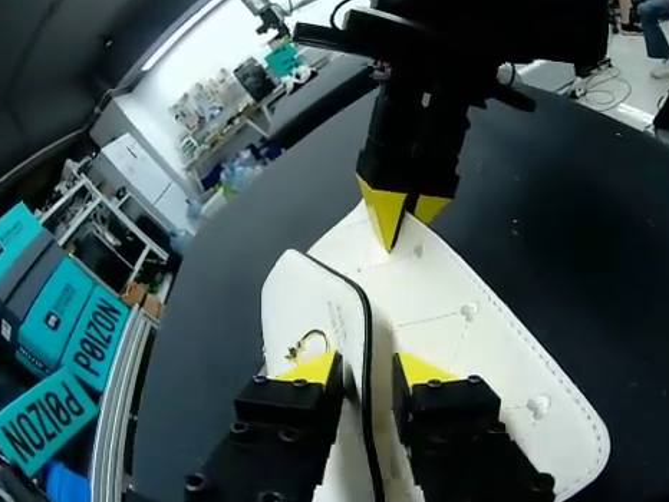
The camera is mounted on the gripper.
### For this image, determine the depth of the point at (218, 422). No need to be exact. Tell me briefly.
About 234 mm from the camera.

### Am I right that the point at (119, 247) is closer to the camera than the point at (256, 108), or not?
Yes

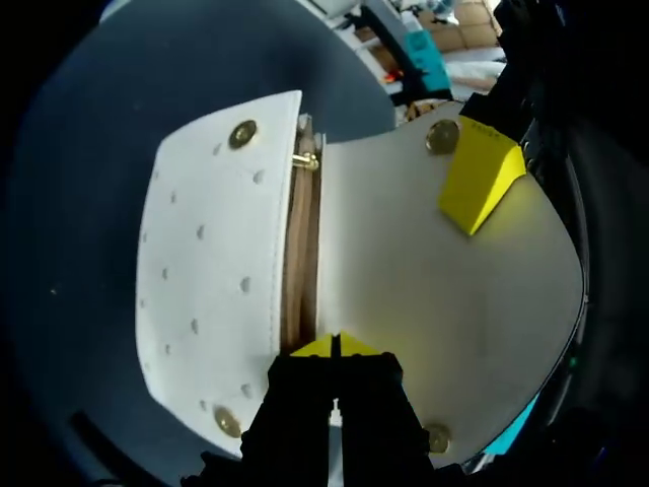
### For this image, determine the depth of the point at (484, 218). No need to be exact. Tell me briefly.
About 68 mm from the camera.

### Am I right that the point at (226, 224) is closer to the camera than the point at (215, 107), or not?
Yes

